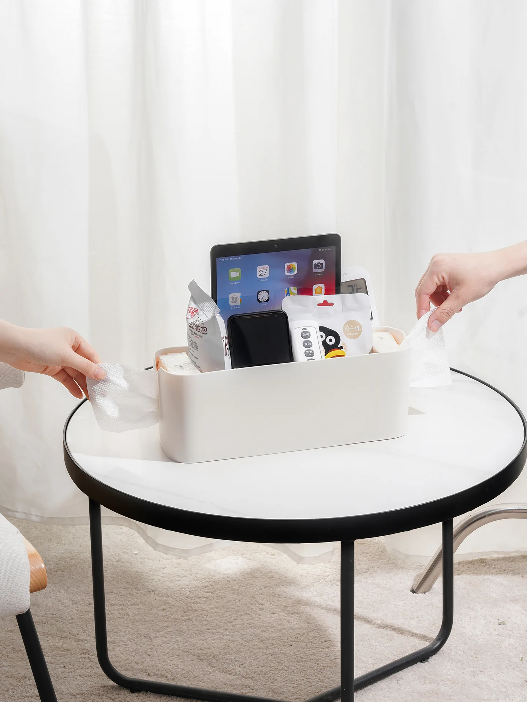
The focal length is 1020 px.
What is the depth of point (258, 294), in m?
1.310
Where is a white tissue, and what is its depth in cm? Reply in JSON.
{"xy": [428, 357], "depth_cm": 133.7}
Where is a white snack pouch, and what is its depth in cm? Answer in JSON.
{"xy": [206, 332], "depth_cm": 120.8}
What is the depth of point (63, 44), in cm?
170.6
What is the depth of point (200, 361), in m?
1.225
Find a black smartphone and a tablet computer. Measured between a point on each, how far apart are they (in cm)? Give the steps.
Black smartphone: at (259, 339), depth ≈ 121.9 cm
Tablet computer: at (272, 272), depth ≈ 130.9 cm
Gap in the image plane ≈ 8.9 cm
Depth gap = 130.9 − 121.9 = 9.0 cm
Total distance = √(gap in the image plane² + depth gap²) = √(8.9² + 9.0²) = 12.7 cm
